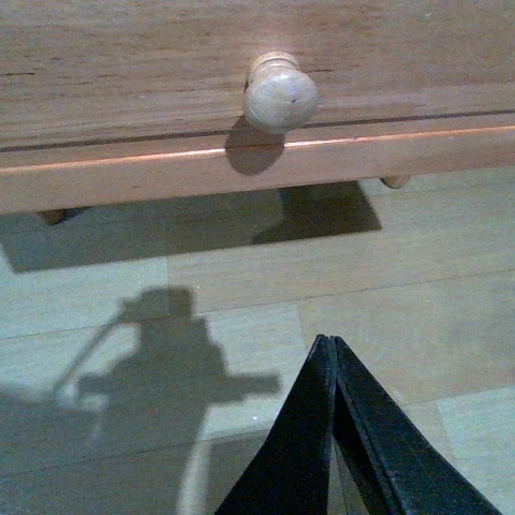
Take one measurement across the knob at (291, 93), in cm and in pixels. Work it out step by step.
True size: about 2.5 cm
Opposite edges: (245, 93), (318, 93)
Apparent size = 318 - 245 = 73 px
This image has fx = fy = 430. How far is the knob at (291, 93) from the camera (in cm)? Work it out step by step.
Distance = focal length * true size / apparent size = 430 * 2.5 / 73 = 14.7 cm
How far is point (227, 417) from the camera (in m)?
0.427
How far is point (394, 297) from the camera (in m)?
0.509
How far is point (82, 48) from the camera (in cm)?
13.8
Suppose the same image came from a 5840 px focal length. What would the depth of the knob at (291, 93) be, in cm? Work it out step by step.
Distance = focal length * true size / apparent size = 5840 * 2.5 / 73 = 200.0 cm
